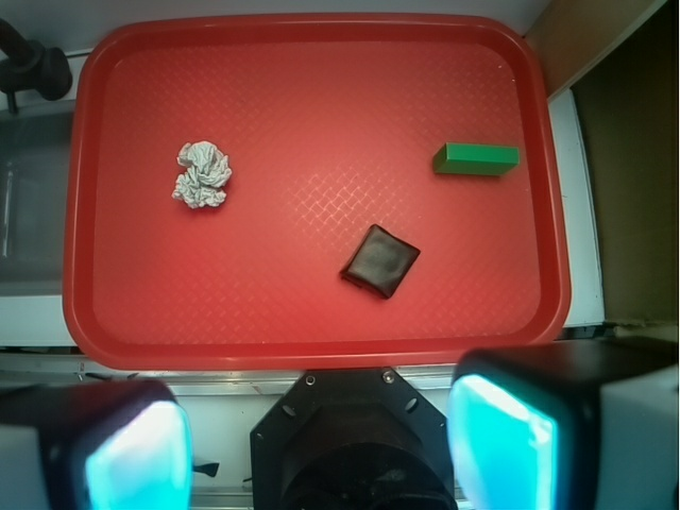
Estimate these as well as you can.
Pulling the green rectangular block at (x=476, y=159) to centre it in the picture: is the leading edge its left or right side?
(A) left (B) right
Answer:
(A)
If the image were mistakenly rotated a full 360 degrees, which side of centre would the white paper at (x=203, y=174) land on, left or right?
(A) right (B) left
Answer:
(B)
